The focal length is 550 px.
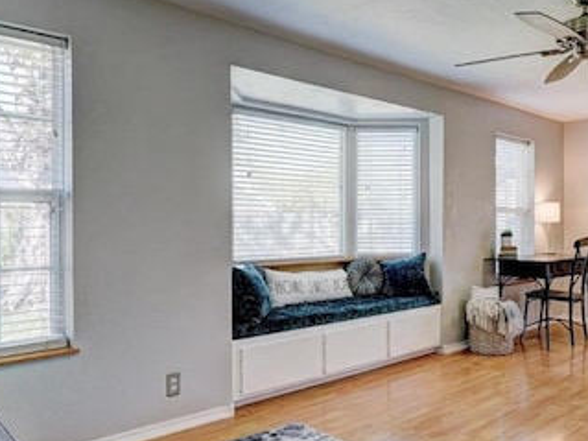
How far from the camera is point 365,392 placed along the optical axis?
3780mm

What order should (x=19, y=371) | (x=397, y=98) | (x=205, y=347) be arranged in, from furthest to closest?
(x=397, y=98), (x=205, y=347), (x=19, y=371)

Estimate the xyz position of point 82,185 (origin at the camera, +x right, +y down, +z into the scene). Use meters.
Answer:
(-1.03, -0.17, 2.86)

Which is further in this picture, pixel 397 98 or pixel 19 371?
pixel 397 98

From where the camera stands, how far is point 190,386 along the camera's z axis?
3246 millimetres

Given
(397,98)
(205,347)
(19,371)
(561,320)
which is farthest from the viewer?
(561,320)

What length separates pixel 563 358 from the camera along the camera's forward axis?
14.6ft

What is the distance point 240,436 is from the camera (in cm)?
306

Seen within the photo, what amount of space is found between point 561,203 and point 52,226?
17.9ft

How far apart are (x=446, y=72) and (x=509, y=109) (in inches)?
56.7

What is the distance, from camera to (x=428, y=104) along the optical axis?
15.1 ft

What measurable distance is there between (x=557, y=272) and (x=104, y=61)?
165 inches

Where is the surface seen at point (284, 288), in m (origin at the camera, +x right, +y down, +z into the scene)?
(-0.05, 0.52, 4.20)

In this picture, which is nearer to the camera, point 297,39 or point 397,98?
point 297,39

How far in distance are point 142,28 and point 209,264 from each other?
136 centimetres

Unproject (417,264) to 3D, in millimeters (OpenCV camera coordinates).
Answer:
(1104, 390, 4725)

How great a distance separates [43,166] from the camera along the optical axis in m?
2.85

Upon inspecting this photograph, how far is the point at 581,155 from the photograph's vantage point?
6.02 meters

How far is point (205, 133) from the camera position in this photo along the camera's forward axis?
130 inches

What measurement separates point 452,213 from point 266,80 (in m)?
2.14

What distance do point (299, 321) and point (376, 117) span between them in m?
2.07

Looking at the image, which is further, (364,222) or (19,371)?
(364,222)

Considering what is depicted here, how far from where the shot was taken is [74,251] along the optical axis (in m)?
2.85
